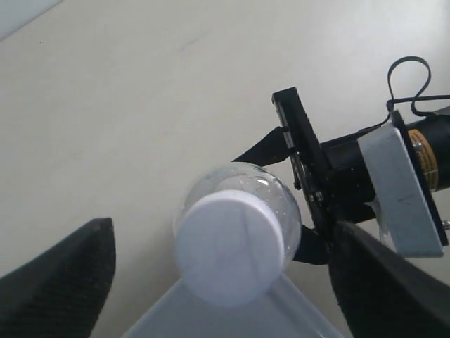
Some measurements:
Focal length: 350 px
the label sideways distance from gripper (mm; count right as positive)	+131
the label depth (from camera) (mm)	231
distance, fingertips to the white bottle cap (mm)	9
